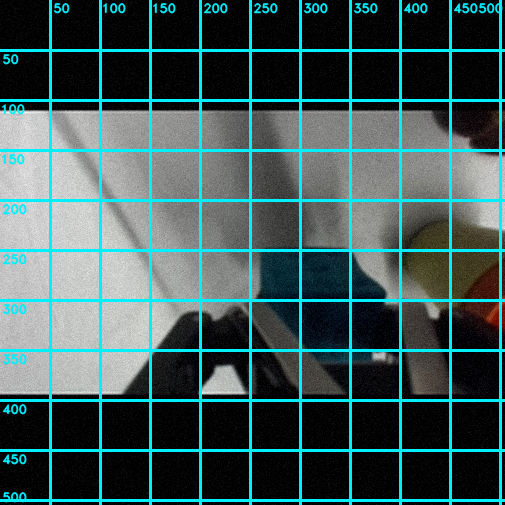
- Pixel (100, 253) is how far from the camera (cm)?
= 22.9
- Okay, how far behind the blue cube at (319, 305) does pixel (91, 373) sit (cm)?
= 16.2
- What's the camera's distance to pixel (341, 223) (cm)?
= 22.5
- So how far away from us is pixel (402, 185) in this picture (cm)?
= 21.4
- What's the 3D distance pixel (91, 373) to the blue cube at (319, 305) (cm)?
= 27.3
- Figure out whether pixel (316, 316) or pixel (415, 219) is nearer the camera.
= pixel (316, 316)
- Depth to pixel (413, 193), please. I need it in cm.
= 21.6
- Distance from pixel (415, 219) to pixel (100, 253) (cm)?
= 26.5
